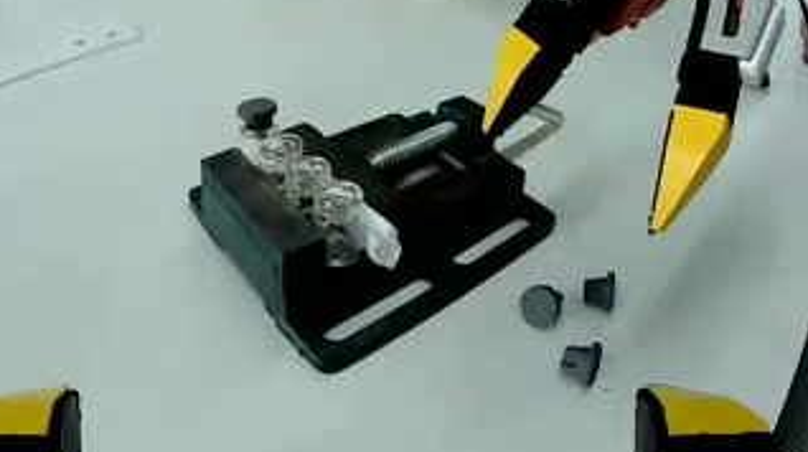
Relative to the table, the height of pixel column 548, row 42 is 10.5 cm.
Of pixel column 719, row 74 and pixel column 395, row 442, pixel column 395, row 442 is lower.
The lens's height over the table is 18.1 cm.
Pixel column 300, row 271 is 3.2 cm above the table.
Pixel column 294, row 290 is 2.4 cm above the table.
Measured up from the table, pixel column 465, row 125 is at 3.9 cm.
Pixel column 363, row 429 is 0.0 cm above the table.
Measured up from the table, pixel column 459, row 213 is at 1.5 cm.
